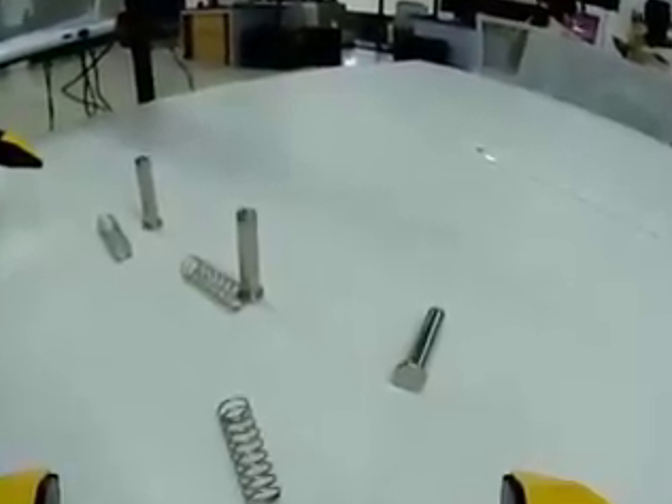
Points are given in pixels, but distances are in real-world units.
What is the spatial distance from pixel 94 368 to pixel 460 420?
193 mm

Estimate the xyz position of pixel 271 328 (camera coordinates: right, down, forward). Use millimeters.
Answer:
(-36, 43, 251)

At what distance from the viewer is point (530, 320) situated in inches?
10.79

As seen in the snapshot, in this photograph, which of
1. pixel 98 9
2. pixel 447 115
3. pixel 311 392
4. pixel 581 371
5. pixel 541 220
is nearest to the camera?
pixel 311 392

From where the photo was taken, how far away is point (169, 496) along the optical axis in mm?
157

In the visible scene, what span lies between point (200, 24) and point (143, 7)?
15.107 ft

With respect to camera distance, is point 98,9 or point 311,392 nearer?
point 311,392

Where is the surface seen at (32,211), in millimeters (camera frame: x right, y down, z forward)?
(-285, -44, 358)

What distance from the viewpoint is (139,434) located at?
0.594 feet

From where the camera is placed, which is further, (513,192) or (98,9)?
(98,9)

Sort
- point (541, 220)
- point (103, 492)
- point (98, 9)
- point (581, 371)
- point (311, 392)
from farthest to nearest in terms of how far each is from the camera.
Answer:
point (98, 9) > point (541, 220) > point (581, 371) > point (311, 392) > point (103, 492)

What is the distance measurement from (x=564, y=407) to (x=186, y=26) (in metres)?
5.58

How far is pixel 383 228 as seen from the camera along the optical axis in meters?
0.36

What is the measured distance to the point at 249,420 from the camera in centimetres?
19.6

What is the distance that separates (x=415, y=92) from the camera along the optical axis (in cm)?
81.6

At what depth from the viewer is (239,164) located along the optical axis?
455 millimetres

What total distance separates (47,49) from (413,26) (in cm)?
456.3

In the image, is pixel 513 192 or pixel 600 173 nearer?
pixel 513 192

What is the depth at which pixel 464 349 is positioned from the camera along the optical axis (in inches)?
9.73

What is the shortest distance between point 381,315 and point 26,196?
0.38 m

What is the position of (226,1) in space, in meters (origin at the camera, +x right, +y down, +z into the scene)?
(-1.205, -3.082, 4.767)

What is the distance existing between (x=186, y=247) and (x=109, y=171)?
0.658 ft

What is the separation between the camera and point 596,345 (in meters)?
0.26
